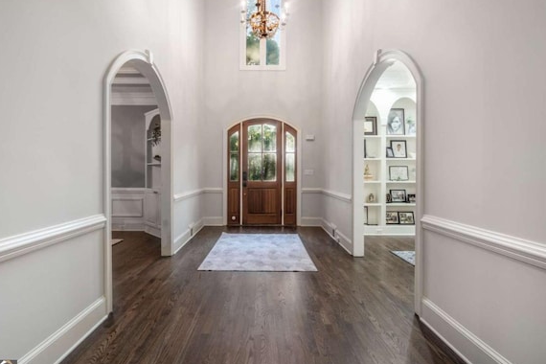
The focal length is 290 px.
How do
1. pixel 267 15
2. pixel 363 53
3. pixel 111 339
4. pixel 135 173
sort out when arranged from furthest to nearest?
pixel 135 173 > pixel 267 15 > pixel 363 53 > pixel 111 339

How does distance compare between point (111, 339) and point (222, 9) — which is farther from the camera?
point (222, 9)

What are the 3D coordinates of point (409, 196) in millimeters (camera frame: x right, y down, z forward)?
(2629, 282, 5670)

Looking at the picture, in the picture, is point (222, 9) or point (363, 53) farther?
point (222, 9)

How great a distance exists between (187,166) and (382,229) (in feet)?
12.3

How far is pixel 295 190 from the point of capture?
6466mm

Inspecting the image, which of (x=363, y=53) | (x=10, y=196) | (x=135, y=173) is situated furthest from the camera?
(x=135, y=173)

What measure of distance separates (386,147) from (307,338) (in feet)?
14.4

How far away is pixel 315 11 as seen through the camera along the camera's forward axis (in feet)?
20.8

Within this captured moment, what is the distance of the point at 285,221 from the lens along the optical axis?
21.2 feet

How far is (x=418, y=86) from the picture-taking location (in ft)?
8.07

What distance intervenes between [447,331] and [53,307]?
2645 mm

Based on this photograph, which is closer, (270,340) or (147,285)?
(270,340)

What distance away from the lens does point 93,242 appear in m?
2.21

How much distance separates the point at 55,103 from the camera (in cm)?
177

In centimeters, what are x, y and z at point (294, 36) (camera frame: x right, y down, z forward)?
(47, -325, 639)

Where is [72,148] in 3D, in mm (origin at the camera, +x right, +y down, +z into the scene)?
(-1401, -231, 1949)

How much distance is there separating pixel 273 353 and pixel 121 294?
1732mm

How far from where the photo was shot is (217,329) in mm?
2234

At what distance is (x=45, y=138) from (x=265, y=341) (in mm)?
1979

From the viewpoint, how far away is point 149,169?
5.71 m

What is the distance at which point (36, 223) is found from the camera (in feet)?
5.40

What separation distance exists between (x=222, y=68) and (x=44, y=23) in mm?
4909
